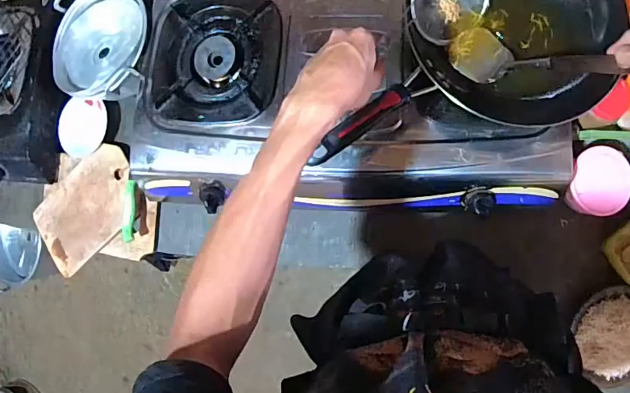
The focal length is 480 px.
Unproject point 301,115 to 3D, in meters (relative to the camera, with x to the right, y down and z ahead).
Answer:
(-0.012, -0.068, 0.401)

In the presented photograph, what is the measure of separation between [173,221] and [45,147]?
11.65 inches

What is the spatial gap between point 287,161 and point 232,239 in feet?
0.27

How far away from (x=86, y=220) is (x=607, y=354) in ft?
3.15

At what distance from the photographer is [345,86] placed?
1.341ft

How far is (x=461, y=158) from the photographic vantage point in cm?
66.0

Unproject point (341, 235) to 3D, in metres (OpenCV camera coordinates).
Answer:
(0.043, 0.064, 0.796)

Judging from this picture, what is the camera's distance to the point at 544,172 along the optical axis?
25.69 inches

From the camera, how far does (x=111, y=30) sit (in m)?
0.79

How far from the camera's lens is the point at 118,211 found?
0.82 m

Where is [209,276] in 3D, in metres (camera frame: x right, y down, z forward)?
(-0.090, 0.068, 0.395)

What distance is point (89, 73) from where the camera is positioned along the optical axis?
2.537 feet

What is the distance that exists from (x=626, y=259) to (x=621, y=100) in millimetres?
273

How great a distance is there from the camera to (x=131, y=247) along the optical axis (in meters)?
0.82

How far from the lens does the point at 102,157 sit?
0.84 metres

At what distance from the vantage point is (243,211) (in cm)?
40.5
